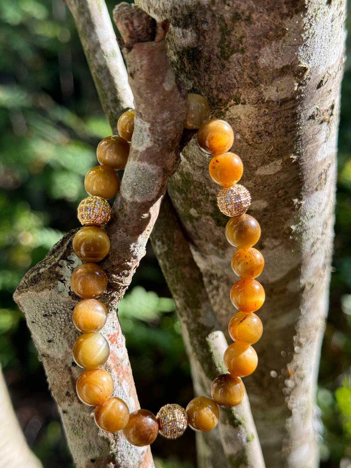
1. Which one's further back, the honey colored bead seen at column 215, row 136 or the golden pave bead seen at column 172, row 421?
The golden pave bead.
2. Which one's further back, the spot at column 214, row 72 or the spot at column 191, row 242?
The spot at column 191, row 242.
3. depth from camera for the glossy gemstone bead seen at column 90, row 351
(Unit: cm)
13.9cm.
